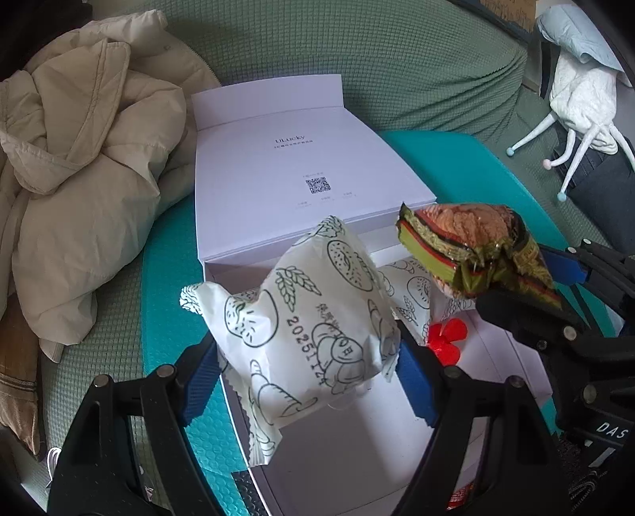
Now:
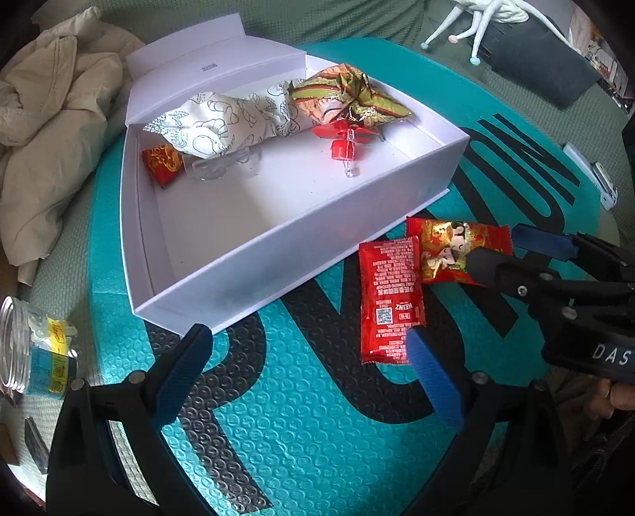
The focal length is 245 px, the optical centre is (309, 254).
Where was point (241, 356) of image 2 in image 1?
out of view
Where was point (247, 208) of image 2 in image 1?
[358, 428]
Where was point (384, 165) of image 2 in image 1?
hidden
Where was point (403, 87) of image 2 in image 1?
hidden
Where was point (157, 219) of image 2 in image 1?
hidden
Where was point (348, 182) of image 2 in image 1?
hidden
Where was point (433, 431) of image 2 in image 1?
out of view
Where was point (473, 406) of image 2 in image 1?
on the gripper
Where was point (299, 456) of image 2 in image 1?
out of view
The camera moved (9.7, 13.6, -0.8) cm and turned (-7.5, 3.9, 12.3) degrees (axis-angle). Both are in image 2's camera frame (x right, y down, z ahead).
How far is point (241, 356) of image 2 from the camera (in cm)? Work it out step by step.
In image 1: out of view, so can't triangulate
Estimated depth ≈ 12.8 cm
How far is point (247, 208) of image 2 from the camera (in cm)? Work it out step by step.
In image 1: (358, 428)
Lens distortion: too large to triangulate
Estimated depth ≈ 17.4 cm
